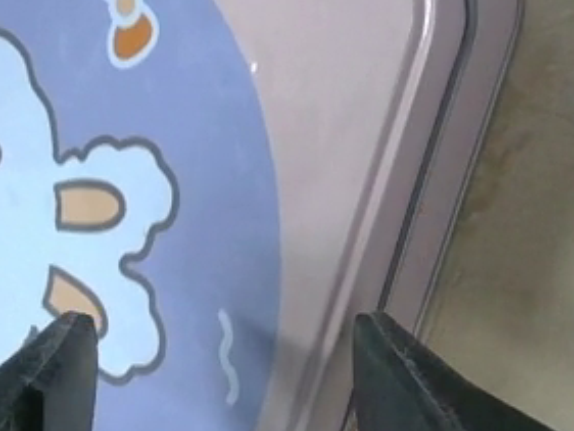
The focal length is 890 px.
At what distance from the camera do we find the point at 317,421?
6.38 inches

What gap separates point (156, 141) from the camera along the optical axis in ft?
0.584

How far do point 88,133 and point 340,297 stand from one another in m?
0.068

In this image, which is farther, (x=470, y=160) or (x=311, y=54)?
(x=470, y=160)

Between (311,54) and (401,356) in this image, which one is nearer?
(401,356)

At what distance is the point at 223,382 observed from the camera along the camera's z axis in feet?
0.554

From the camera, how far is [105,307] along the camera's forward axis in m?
0.185

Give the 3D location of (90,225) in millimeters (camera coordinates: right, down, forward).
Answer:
(-42, 2, 187)

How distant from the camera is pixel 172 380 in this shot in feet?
0.575

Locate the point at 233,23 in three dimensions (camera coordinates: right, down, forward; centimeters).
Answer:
(-1.0, -3.6, 16.7)

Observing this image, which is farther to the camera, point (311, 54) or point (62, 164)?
point (62, 164)

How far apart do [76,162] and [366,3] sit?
74mm

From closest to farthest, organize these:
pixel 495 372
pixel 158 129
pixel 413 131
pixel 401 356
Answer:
pixel 401 356 → pixel 413 131 → pixel 158 129 → pixel 495 372

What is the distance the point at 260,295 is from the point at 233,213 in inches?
0.64

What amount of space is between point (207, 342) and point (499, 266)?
0.237 ft

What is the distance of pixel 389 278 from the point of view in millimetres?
163

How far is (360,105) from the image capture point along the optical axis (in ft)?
0.505

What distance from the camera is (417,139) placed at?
0.154 metres

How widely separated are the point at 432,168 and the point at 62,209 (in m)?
0.081

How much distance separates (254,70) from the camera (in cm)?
16.5

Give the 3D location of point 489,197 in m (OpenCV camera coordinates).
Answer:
(0.046, -0.004, 0.205)

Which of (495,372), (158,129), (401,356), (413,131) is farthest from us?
(495,372)

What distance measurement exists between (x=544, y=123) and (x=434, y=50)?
5.9cm
